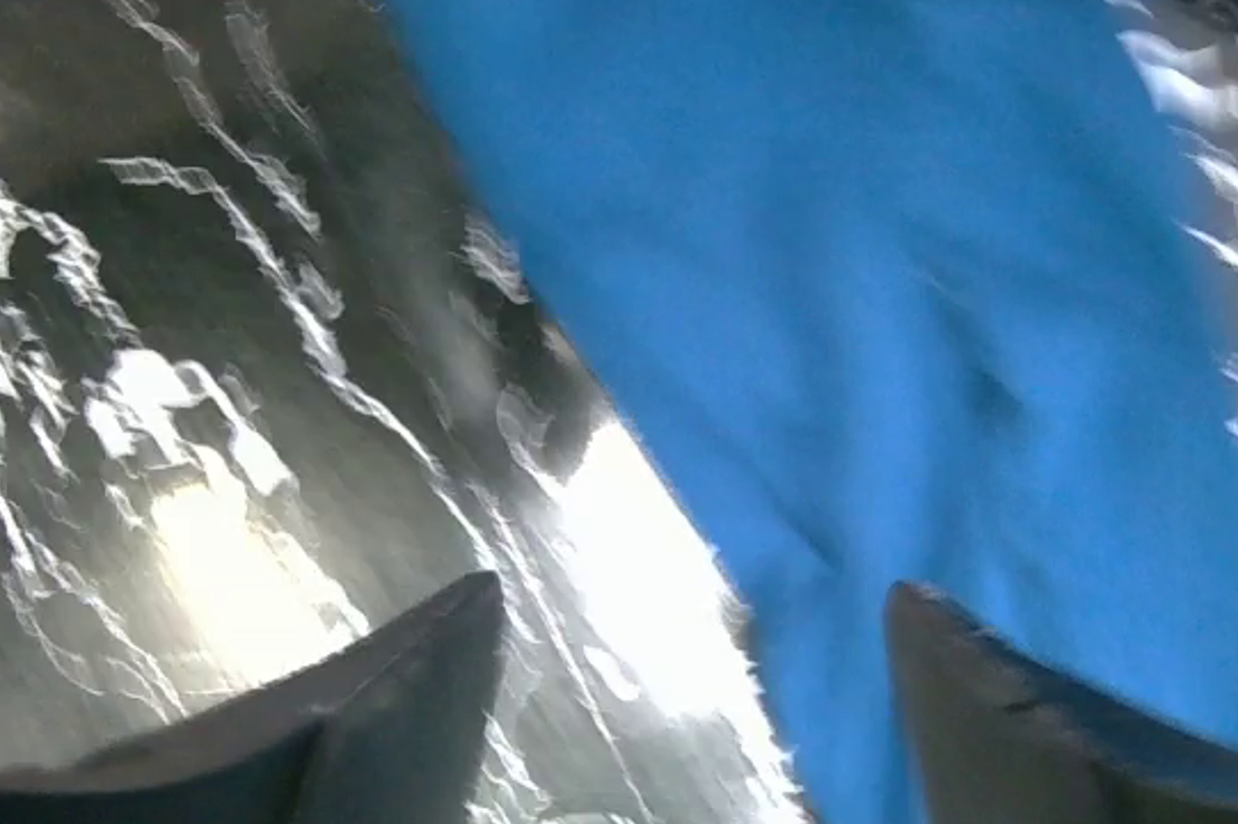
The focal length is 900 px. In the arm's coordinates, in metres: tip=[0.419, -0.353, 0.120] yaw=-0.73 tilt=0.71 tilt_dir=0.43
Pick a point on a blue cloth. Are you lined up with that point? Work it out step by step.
Blue cloth: pixel (843, 191)
Where the gripper would land, going straight down: (571, 469)
Gap right in the image ≈ 0.072 m
Gap up in the image ≈ 0.077 m
Image right, in the arm's axes = (cos(yaw), sin(yaw)) = (cos(-0.73), sin(-0.73)) = (0.745, -0.667)
Image up, in the arm's axes = (-sin(yaw), cos(yaw)) = (0.667, 0.745)
Move = gap right × image right + gap up × image up = 0.072 × (0.745, -0.667) + 0.077 × (0.667, 0.745) = (0.105, 0.009) m
New position = tip + move = (0.419, -0.353) + (0.105, 0.009) = (0.524, -0.344) m
Length of the move = √(0.105² + 0.009²) = 0.105 m
Lined up (within 0.02 m)? 0.105 ≥ 0.02, so no
